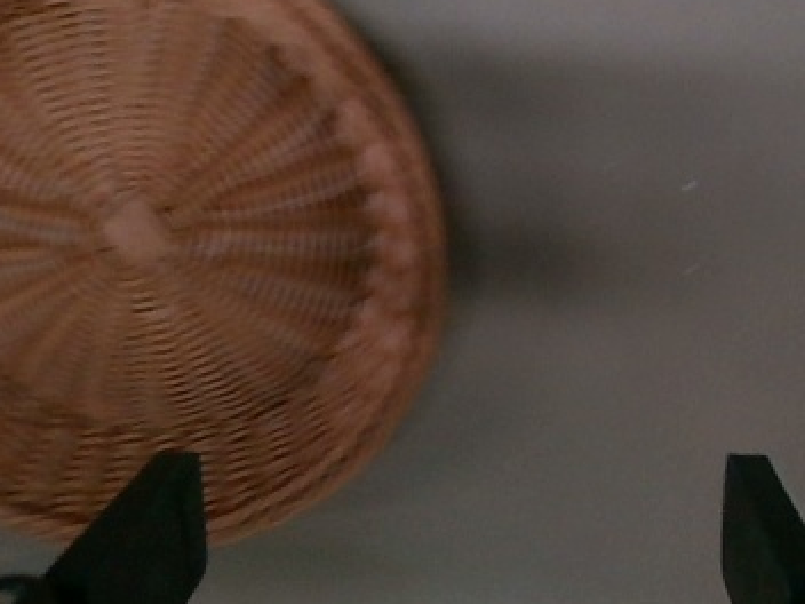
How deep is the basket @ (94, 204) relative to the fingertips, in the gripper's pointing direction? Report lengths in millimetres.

254 millimetres.

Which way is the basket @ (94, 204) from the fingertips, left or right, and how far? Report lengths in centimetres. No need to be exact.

Left by 19 centimetres.

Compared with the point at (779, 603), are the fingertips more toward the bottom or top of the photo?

Top.

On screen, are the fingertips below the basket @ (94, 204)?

Yes.

